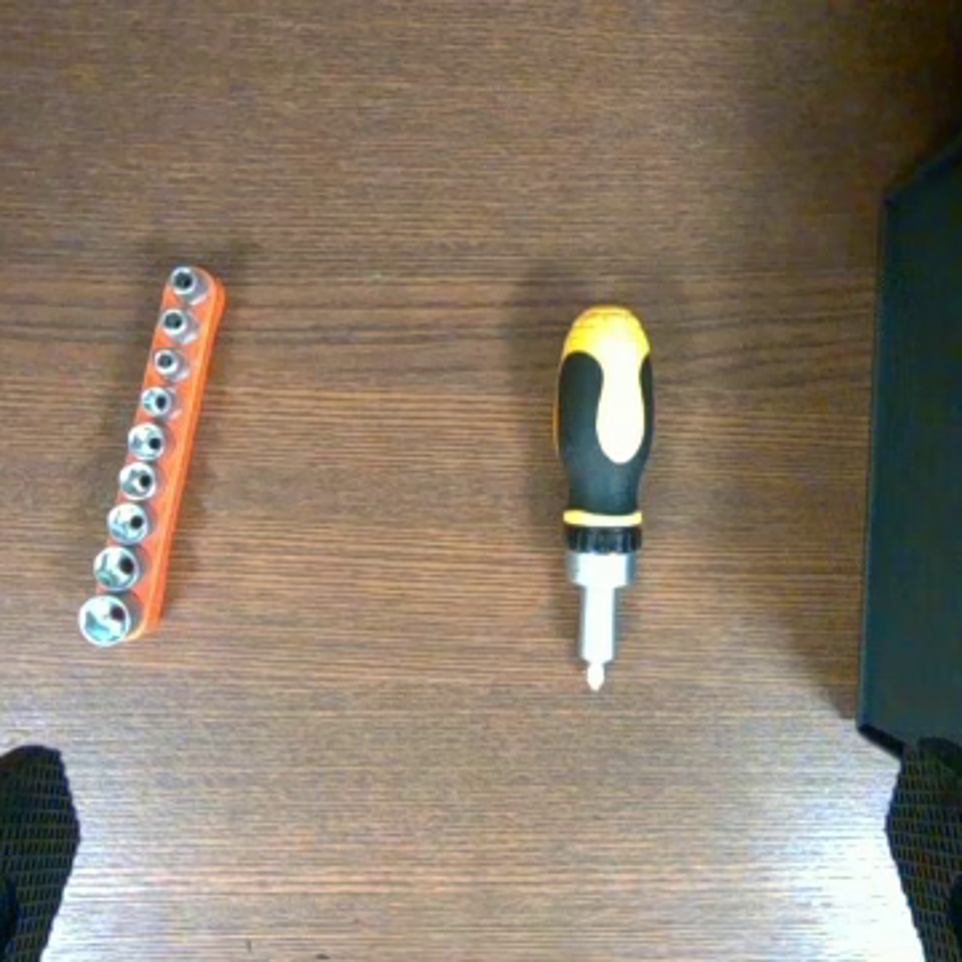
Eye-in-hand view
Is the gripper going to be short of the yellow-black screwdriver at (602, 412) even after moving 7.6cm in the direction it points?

yep

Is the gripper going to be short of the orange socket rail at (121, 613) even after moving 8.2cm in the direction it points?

yep

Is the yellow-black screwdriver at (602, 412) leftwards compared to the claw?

nope

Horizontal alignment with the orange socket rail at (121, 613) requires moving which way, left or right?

Should be left.

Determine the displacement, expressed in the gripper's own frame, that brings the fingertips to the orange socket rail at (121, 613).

Go 11.3cm left, 8.1cm down and 15.1cm forward.

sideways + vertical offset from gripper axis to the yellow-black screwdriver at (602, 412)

It's 3.4cm right and 2.3cm down.

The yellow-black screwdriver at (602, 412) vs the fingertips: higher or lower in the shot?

In the shot, the yellow-black screwdriver at (602, 412) appears higher than the fingertips.

